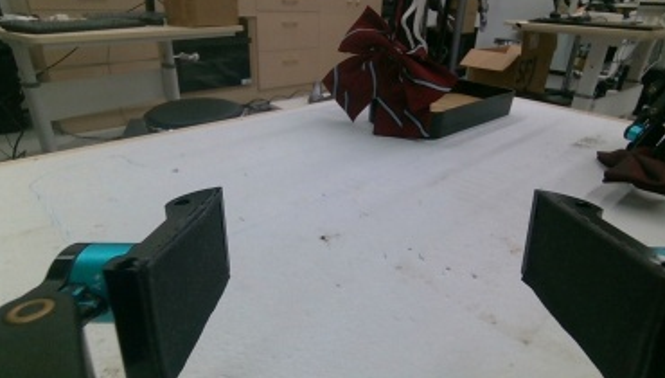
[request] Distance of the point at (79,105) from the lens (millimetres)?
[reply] 1623 mm
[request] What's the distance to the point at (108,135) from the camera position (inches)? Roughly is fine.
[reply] 85 in
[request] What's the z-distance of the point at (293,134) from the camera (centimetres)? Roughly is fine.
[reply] 41 cm
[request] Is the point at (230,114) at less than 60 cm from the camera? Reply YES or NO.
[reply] NO
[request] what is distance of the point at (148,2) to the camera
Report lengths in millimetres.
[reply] 1794 mm
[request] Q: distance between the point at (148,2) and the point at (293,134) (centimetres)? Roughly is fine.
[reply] 178 cm
